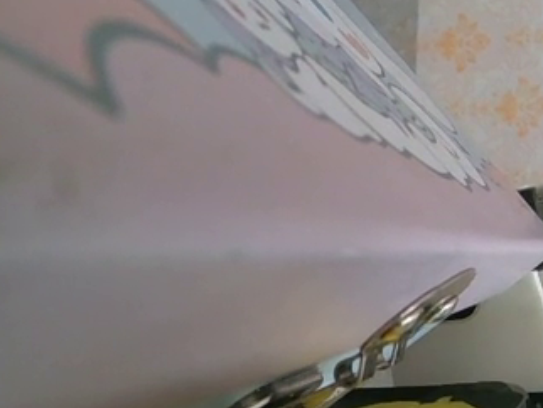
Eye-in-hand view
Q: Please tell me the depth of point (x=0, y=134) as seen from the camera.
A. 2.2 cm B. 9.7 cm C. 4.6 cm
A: C
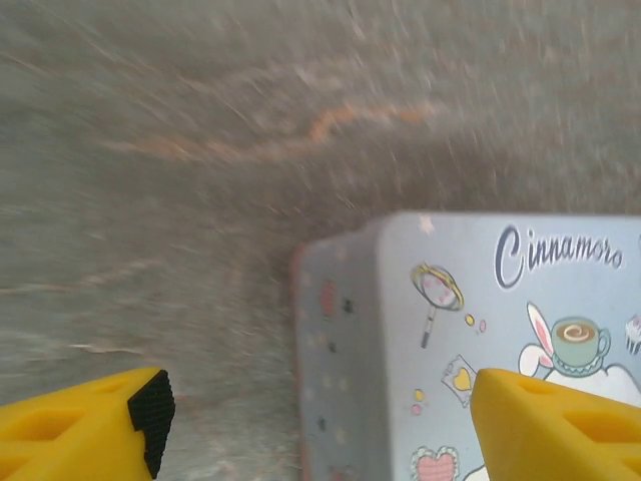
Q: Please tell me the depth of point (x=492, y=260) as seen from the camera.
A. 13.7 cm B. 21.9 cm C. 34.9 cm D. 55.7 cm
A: A
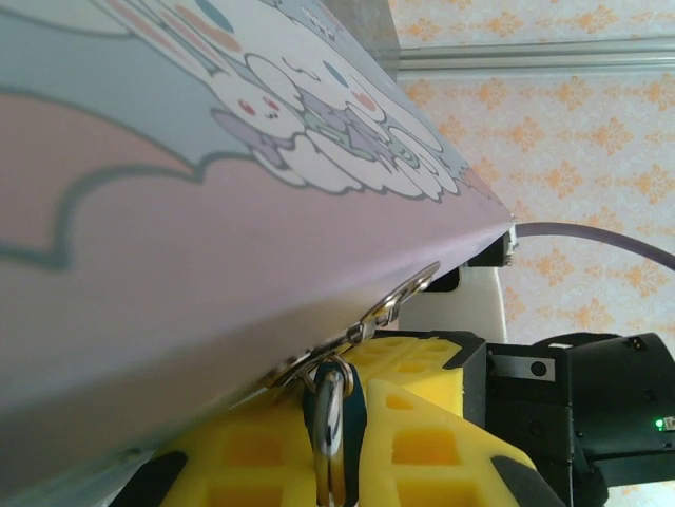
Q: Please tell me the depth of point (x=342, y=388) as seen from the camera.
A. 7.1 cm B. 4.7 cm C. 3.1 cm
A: A
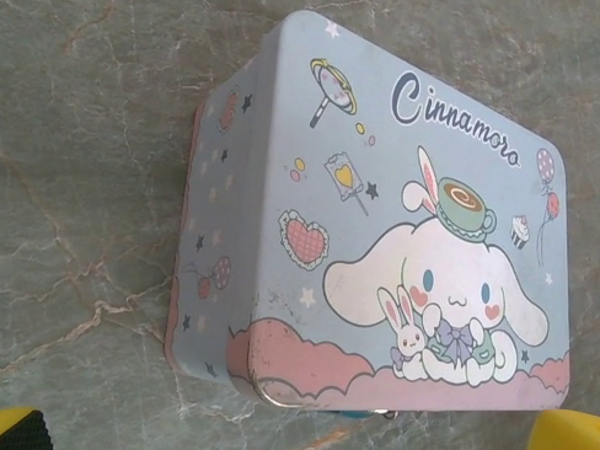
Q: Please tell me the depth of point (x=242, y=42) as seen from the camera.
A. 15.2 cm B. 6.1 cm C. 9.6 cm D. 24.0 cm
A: D
